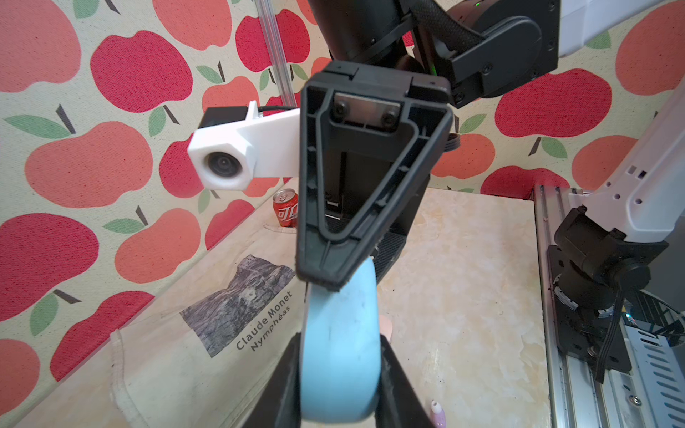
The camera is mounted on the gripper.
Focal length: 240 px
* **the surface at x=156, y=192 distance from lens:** 558 millimeters
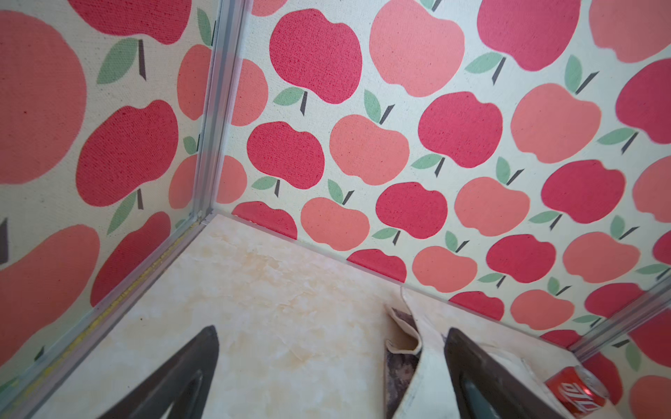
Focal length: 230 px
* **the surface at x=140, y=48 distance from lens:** 305 millimeters
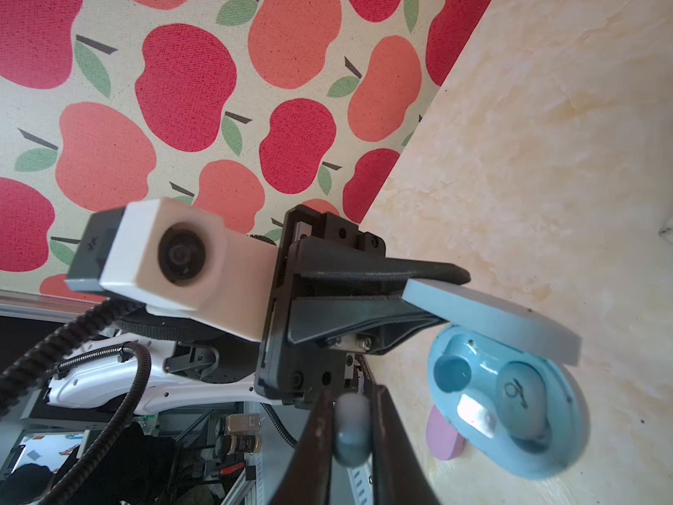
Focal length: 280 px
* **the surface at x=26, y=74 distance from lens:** 414 millimeters
